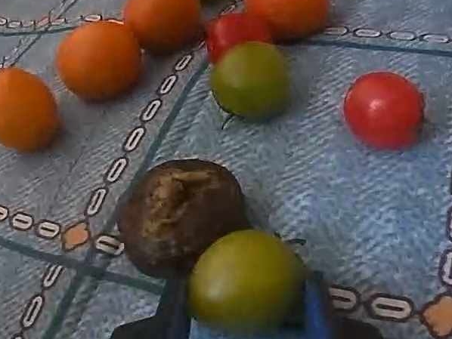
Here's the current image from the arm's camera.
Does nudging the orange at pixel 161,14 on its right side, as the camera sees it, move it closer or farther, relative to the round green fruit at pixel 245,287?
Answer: farther
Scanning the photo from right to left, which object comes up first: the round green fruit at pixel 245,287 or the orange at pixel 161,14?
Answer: the round green fruit
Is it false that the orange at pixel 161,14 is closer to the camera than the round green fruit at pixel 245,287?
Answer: yes
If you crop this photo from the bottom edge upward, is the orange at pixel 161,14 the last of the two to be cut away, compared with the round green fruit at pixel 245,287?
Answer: yes
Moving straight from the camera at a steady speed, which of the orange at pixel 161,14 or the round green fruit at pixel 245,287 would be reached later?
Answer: the orange
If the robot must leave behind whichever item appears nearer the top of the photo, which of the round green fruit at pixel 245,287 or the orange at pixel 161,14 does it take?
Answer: the round green fruit
